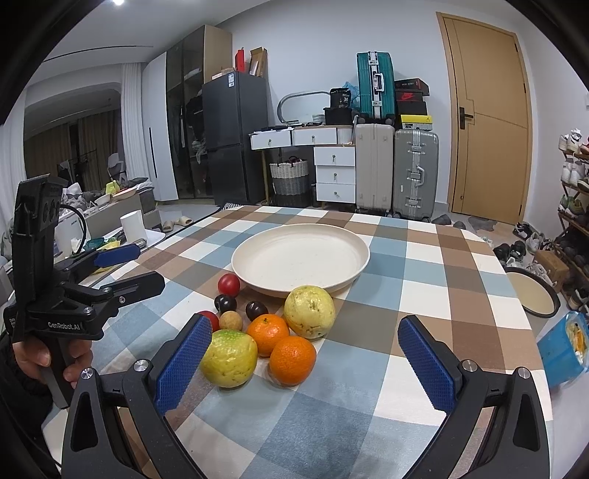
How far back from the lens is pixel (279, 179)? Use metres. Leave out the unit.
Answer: 1.808
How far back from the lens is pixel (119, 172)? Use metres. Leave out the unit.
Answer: 2.404
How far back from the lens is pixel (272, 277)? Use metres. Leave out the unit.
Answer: 0.300
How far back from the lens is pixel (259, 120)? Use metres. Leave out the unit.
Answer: 1.824
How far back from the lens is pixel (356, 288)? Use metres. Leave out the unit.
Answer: 0.256
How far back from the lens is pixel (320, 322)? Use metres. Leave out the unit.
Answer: 0.176
